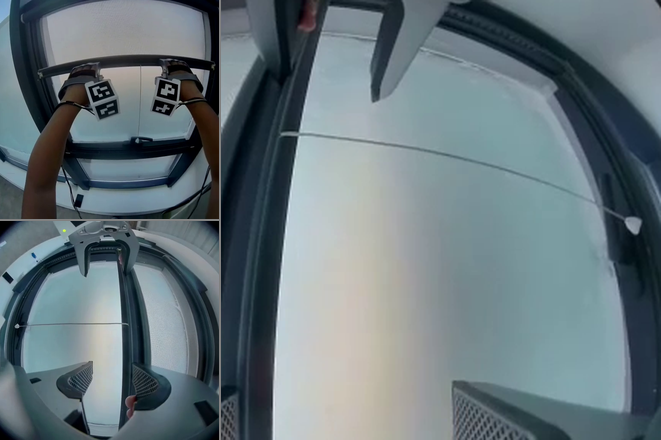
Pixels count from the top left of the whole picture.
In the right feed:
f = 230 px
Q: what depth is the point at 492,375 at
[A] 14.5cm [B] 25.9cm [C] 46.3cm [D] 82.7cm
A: A
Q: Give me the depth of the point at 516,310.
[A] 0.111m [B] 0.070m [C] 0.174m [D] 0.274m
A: C
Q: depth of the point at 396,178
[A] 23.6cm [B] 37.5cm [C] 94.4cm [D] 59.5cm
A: A
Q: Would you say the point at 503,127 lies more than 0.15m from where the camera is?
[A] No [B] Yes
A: B
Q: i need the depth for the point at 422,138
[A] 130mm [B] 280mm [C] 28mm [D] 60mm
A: B
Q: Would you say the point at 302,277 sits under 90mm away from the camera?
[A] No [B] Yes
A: A
